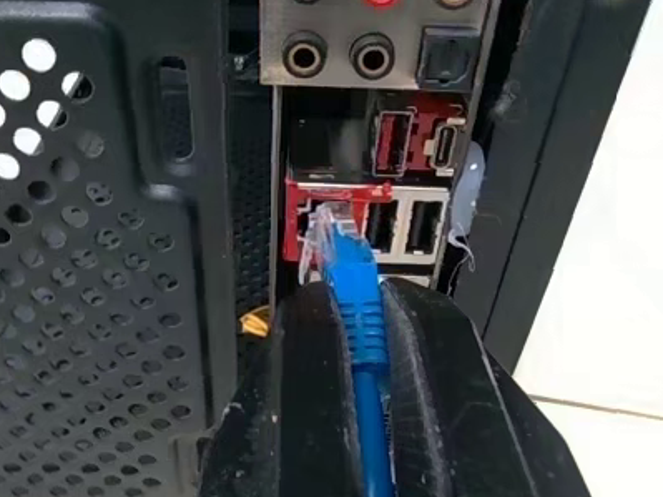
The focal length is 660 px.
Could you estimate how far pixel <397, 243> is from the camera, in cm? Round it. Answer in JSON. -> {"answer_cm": 14}
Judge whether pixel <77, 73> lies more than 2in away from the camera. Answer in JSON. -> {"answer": true}
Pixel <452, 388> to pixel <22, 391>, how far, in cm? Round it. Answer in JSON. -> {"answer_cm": 13}
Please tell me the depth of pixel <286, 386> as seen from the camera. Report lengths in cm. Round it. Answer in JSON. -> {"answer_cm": 7}
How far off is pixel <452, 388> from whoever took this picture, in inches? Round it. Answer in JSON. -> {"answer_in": 3}
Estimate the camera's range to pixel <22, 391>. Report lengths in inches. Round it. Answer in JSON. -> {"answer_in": 6}
